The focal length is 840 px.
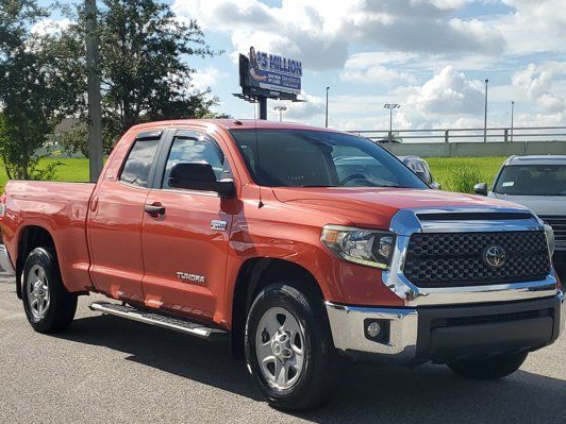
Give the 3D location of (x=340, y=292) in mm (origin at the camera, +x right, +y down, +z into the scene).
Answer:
(346, 482, 4975)

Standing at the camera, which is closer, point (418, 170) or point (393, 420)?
point (393, 420)

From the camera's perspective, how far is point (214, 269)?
589 centimetres

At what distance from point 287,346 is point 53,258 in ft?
10.9

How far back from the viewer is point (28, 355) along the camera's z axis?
274 inches

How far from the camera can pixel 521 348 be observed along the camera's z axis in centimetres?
530

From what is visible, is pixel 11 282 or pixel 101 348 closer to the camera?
pixel 101 348

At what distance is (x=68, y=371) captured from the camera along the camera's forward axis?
6.43m

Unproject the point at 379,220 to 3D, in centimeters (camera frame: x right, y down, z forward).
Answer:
(57, 5, 499)

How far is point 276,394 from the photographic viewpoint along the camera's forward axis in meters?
5.34

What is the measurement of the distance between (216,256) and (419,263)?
1571mm

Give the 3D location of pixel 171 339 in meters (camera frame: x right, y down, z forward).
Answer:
(-1.04, 1.20, 7.82)

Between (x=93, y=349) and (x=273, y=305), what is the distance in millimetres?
2595

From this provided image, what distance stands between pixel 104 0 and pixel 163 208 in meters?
14.8

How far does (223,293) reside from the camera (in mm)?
5812

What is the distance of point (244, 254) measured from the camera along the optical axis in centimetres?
564

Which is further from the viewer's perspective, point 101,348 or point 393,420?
point 101,348

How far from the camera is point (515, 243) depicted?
5.34 meters

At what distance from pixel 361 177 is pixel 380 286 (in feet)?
5.50

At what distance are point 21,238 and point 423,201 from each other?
181 inches

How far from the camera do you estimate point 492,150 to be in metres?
45.6

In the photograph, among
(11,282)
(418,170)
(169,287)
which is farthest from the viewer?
(418,170)

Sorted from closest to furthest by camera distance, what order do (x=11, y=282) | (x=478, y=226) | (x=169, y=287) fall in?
(x=478, y=226) → (x=169, y=287) → (x=11, y=282)
